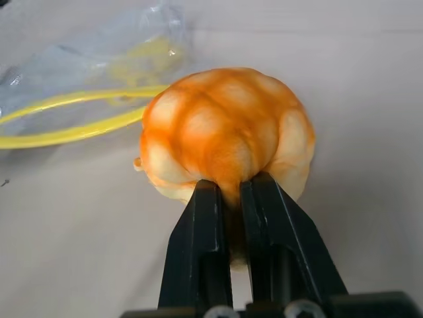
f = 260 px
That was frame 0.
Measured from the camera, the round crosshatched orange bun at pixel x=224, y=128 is 3.2 in away.
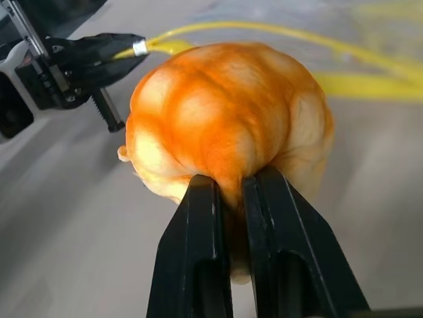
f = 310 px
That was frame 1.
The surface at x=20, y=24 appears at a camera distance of 8.2 in.
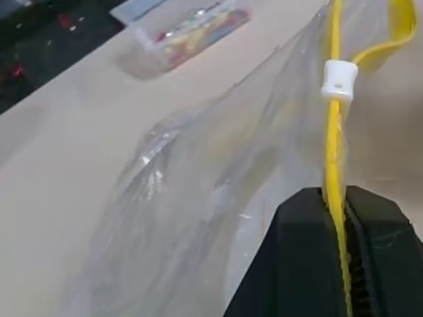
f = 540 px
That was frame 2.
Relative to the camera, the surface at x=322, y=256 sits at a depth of 2.8 in.
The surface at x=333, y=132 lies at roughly 3.6 in from the camera.
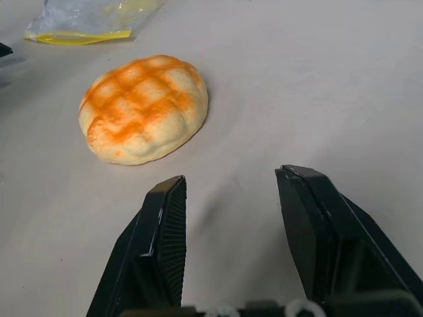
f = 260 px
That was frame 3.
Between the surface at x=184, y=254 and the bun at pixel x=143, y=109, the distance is 4.0 in.
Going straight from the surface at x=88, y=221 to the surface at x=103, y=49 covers 8.1 in.
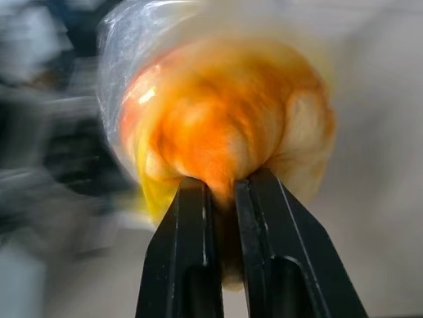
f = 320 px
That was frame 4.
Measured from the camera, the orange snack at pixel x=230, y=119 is 3.1 in away.
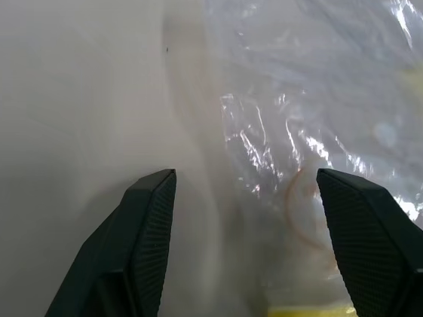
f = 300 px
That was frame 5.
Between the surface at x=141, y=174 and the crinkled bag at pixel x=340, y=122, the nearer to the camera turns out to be the surface at x=141, y=174.
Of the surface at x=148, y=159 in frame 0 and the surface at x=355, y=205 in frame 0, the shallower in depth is the surface at x=148, y=159 in frame 0.
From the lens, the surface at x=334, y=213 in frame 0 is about 4.6 in away.
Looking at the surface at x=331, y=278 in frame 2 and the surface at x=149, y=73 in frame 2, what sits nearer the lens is the surface at x=331, y=278 in frame 2.
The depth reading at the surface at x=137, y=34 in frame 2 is 18.1 in.
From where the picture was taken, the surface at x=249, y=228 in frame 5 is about 4.3 in away.
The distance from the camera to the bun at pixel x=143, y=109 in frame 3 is 6.4 in.
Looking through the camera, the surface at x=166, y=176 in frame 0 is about 3.7 in away.
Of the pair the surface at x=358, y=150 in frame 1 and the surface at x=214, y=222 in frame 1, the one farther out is the surface at x=358, y=150 in frame 1.
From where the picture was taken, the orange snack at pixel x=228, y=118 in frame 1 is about 3.0 in away.
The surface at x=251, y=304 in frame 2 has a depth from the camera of 2.7 in.
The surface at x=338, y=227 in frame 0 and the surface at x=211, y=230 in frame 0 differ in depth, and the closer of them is the surface at x=211, y=230 in frame 0.
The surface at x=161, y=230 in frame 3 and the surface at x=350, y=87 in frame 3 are 6.6 in apart.
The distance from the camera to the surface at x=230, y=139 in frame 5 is 4.6 in.
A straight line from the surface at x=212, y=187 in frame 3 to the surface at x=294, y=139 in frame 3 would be 2.3 in long.
